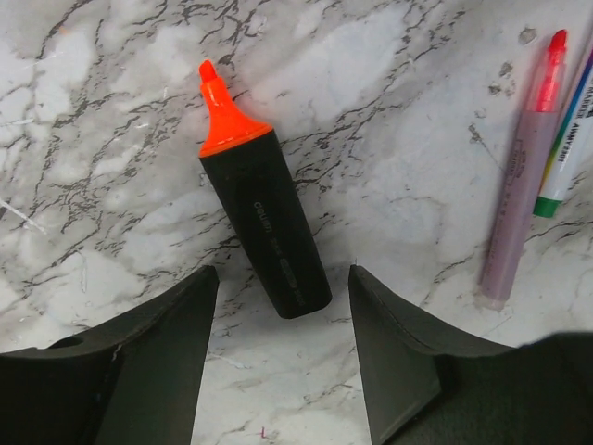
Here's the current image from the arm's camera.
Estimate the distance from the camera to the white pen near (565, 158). 5.2 inches
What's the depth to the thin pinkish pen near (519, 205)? 5.4 inches
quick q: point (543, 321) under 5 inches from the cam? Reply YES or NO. NO
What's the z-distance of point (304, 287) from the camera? 5.6 inches
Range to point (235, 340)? 6.5 inches
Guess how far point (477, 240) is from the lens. 6.0 inches
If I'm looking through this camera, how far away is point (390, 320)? 3.6 inches
